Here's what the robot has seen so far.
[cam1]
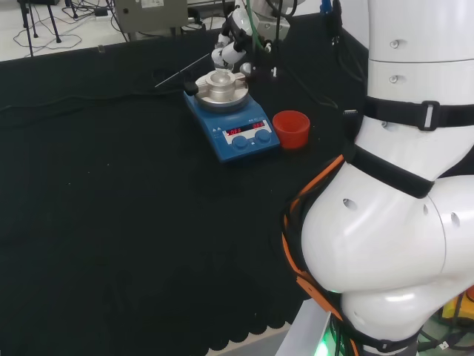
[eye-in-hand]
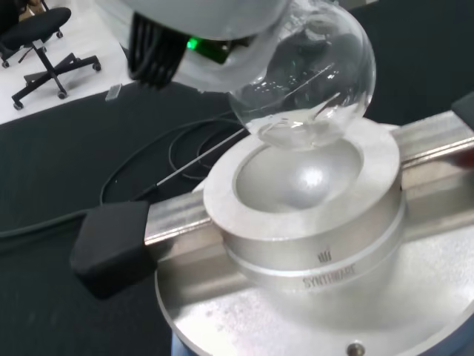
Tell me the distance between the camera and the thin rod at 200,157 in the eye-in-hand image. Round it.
19 in
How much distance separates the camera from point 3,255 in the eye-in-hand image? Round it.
17 in
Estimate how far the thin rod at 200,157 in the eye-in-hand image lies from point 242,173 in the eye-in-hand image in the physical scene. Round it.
11 in
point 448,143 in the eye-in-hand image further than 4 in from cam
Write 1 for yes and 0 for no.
1
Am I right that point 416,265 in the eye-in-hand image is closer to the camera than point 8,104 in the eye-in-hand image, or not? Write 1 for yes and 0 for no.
1
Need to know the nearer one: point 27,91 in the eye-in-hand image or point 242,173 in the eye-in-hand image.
Point 242,173 in the eye-in-hand image
